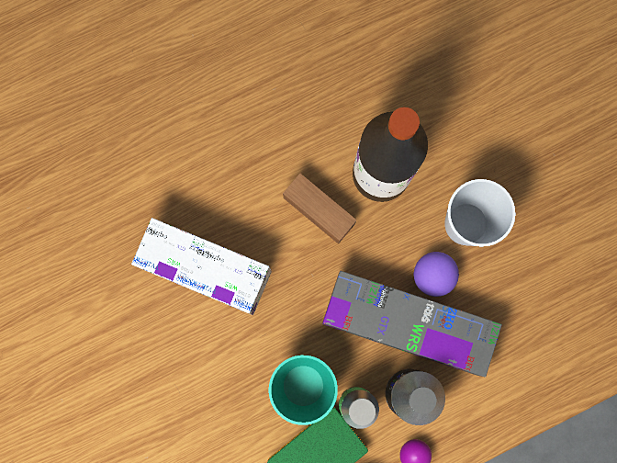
- viewer distance to the bottle located at x=358, y=407: 1.1 metres
- the point at x=338, y=302 distance from viewpoint: 1.2 metres
- the point at x=381, y=121 or the cup located at x=303, y=389 in front: the point at x=381, y=121
- measured depth of the box located at x=412, y=323: 1.2 metres
- the point at x=381, y=377 distance from lens: 1.2 metres
- the point at x=158, y=62 depth estimate: 1.3 metres
- the bottle located at x=358, y=407 to the point at x=470, y=339 straight line: 0.2 metres
